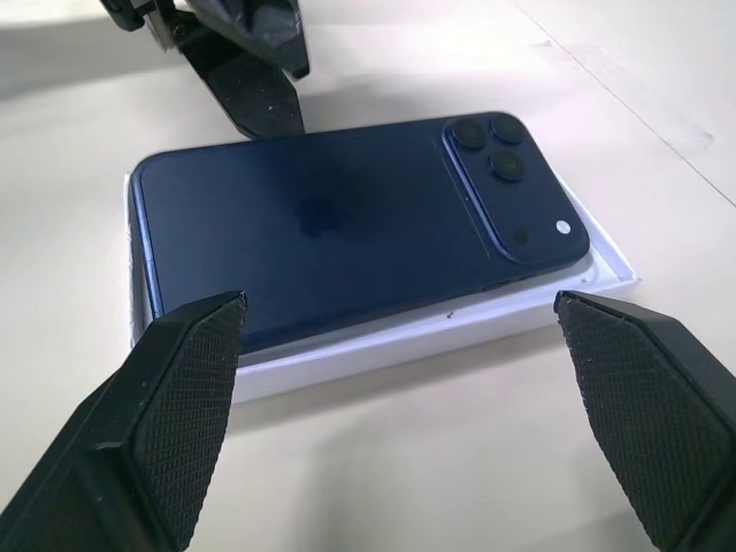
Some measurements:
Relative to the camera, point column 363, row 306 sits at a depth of 0.147 metres.
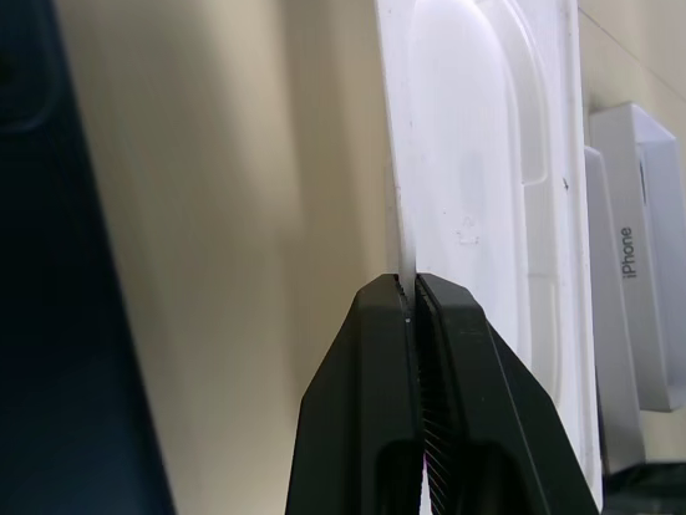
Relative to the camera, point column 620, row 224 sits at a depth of 0.276 metres.
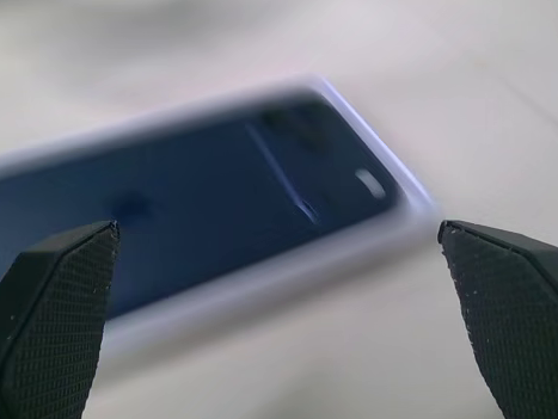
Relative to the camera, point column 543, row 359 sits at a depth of 0.072 metres.
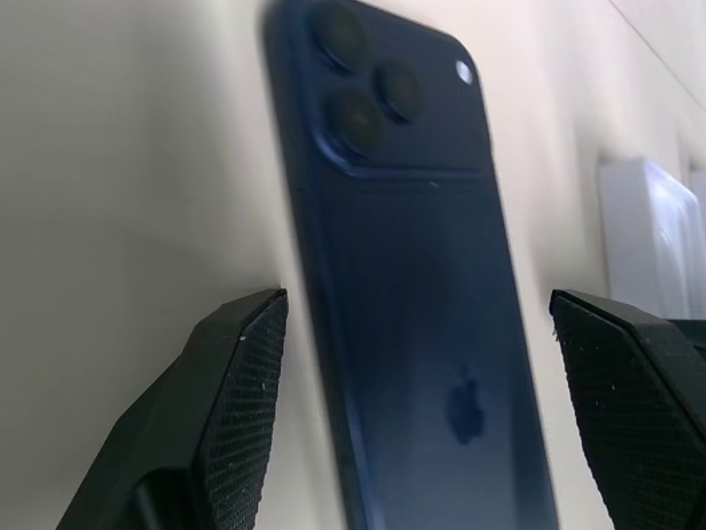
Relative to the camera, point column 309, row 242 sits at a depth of 0.107 metres.
